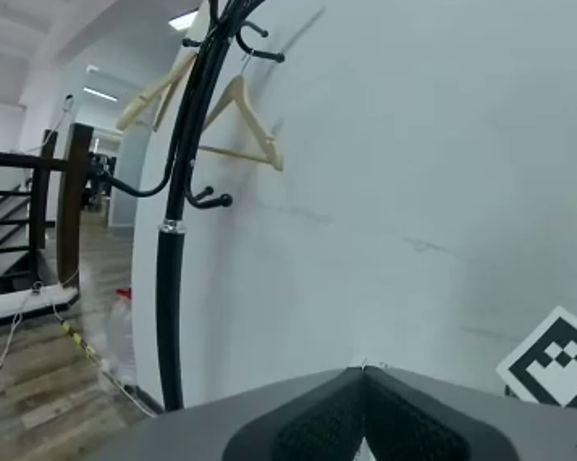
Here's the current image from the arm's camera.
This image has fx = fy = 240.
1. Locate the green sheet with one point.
This photo doesn't show any green sheet.
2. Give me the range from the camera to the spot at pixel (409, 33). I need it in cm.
I'd estimate 46.1 centimeters.
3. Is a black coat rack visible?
yes
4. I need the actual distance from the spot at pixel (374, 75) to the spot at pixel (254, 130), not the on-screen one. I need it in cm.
It's about 34.8 centimeters.
